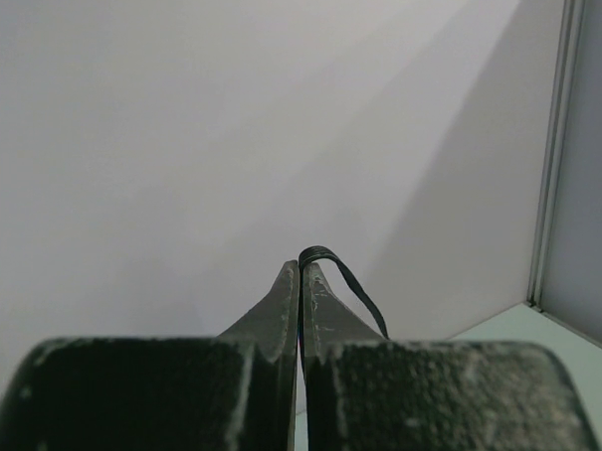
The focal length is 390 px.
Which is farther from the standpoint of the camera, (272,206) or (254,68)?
(272,206)

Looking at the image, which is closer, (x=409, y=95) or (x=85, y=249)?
(x=85, y=249)

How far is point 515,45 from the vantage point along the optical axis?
2.519 feet

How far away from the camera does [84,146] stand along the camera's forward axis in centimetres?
51.9

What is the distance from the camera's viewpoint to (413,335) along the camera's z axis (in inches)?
36.83

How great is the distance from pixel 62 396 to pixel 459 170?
34.30 inches

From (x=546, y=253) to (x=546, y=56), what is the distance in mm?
497

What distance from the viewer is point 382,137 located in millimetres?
711

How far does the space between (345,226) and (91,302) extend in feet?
1.47

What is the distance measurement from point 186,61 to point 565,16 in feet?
2.57

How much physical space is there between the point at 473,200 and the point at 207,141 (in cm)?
60.1

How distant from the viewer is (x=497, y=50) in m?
0.75

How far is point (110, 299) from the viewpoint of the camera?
60.6 cm

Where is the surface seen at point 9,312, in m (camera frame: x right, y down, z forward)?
(-0.413, 0.123, 0.552)

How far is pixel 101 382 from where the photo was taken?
33 mm

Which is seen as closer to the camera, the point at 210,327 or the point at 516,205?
the point at 210,327

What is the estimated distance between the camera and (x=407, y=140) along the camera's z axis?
736 millimetres

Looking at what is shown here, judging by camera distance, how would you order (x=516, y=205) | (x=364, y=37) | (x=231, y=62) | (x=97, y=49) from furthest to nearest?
(x=516, y=205), (x=364, y=37), (x=231, y=62), (x=97, y=49)

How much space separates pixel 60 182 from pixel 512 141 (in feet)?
2.87

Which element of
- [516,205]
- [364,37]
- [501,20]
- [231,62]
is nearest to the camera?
[231,62]

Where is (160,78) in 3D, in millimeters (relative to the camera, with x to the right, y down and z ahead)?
(-191, -200, 530)

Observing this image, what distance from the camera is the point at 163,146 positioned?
562 millimetres

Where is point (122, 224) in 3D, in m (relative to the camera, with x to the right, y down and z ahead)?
(-0.262, -0.002, 0.575)
